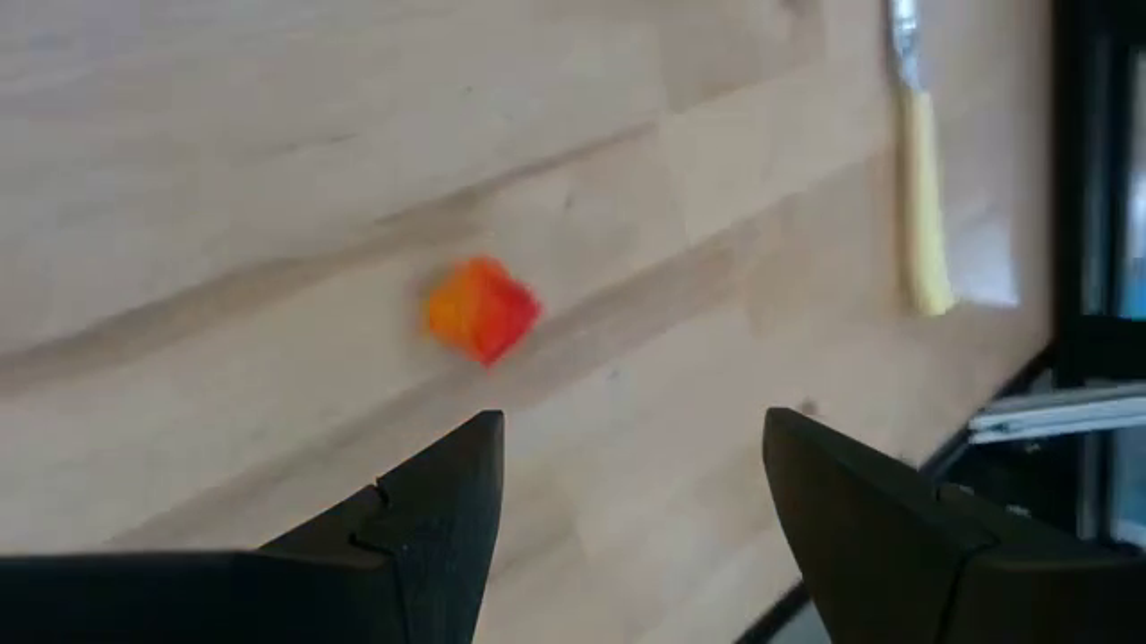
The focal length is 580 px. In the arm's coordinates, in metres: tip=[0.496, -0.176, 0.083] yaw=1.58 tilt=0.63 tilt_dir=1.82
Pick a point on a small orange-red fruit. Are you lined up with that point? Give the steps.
Small orange-red fruit: at (478, 308)
Going straight down, the gripper lands at: (493, 363)
Gap right in the picture ≈ -0.003 m
Gap up in the picture ≈ 0.015 m
Picture right, in the arm's axes = (cos(yaw), sin(yaw)) = (cos(1.58), sin(1.58)) = (-0.009, 1.000)
Picture up, in the arm's axes = (-sin(yaw), cos(yaw)) = (-1.000, -0.009)
Move = gap right * picture right + gap up * picture up = -0.003 * (-0.009, 1.000) + 0.015 * (-1.000, -0.009) = (-0.015, -0.003) m
Goal = tip + move = (0.496, -0.176) + (-0.015, -0.003) = (0.481, -0.179) m
Length of the move = sqrt((-0.015)^2 + (-0.003)^2) = 0.015 m
Lined up (within 0.02 m)? 0.015 < 0.02, so yes
